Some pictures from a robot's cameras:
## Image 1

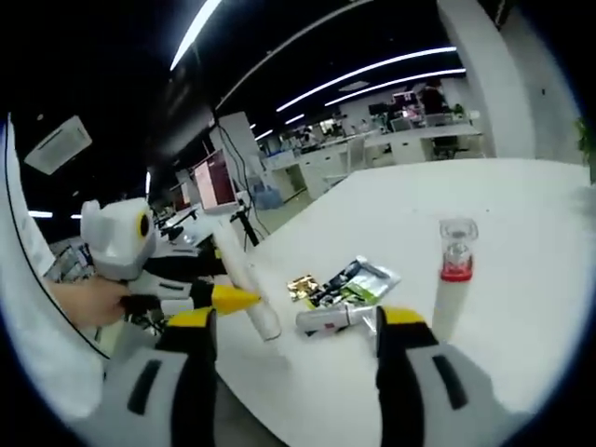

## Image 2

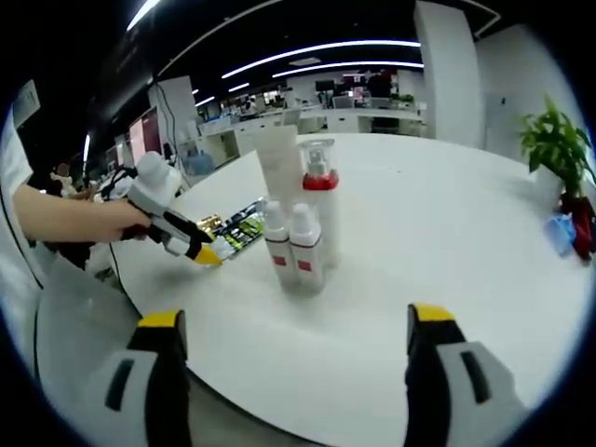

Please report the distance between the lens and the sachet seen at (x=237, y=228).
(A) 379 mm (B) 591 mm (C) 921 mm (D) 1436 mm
(A) 379 mm
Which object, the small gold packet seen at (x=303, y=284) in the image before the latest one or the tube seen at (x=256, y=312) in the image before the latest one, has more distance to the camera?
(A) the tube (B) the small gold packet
(B) the small gold packet
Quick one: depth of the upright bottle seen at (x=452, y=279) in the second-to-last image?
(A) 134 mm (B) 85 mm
(A) 134 mm
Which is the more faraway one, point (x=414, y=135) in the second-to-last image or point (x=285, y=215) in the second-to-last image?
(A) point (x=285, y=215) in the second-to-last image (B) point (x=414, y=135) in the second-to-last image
(A) point (x=285, y=215) in the second-to-last image
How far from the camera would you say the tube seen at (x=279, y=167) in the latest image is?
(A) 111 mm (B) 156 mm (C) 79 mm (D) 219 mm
(D) 219 mm
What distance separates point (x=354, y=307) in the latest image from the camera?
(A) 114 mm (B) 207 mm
(B) 207 mm
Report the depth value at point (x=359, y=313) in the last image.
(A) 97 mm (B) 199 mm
(B) 199 mm
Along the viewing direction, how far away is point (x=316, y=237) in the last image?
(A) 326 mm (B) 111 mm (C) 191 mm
(C) 191 mm
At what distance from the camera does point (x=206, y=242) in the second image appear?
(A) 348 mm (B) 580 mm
(A) 348 mm
